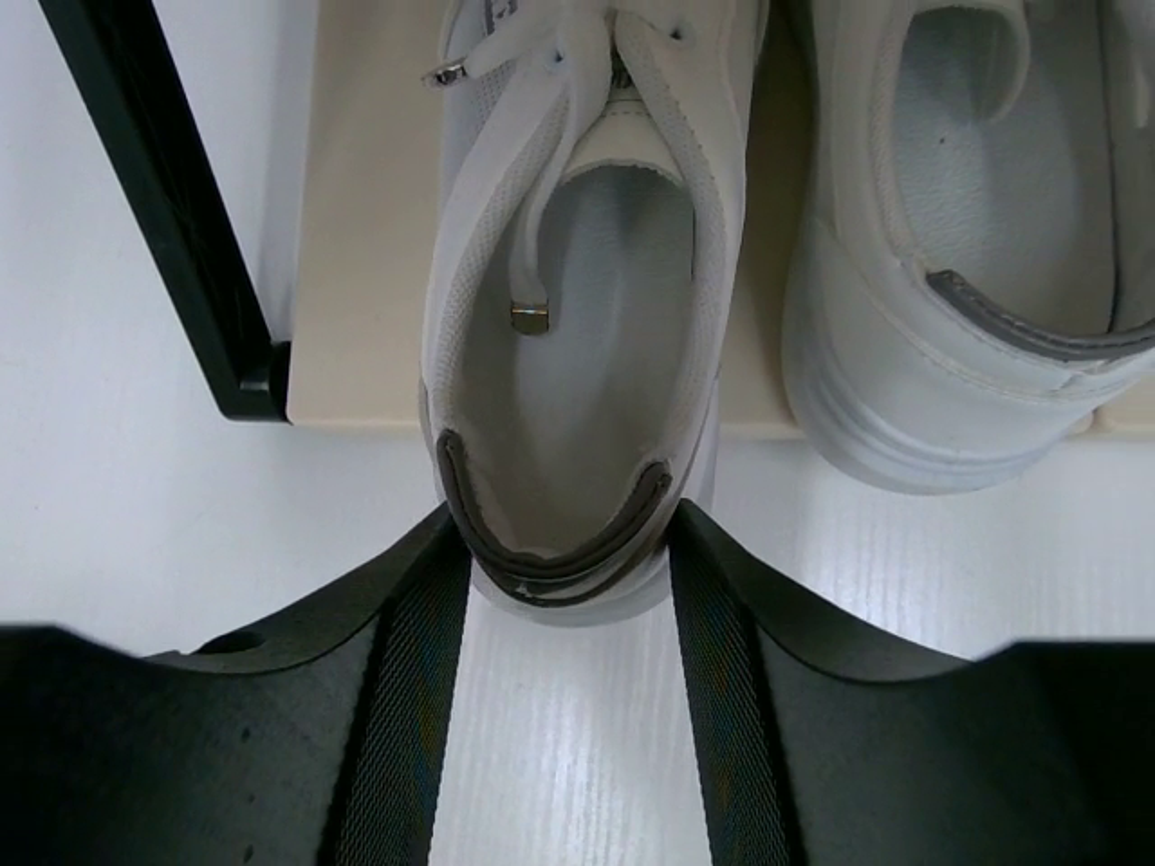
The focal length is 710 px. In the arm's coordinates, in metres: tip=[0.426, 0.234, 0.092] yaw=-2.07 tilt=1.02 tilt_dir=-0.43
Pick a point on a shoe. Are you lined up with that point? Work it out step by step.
Shoe: pixel (600, 112)
Spot straight below the gripper: (566, 517)
Offset right in the image ≈ 0.010 m
Offset up in the image ≈ 0.070 m
Image right, in the arm's axes = (cos(yaw), sin(yaw)) = (cos(-2.07), sin(-2.07)) = (-0.479, -0.878)
Image up, in the arm's axes = (-sin(yaw), cos(yaw)) = (0.878, -0.479)
Move = offset right × image right + offset up × image up = 0.010 × (-0.479, -0.878) + 0.070 × (0.878, -0.479) = (0.057, -0.042) m
New position = tip + move = (0.426, 0.234) + (0.057, -0.042) = (0.483, 0.192) m
Length of the move = √(0.057² + (-0.042)²) = 0.071 m
Lined up (within 0.02 m)? 0.071 ≥ 0.02, so no
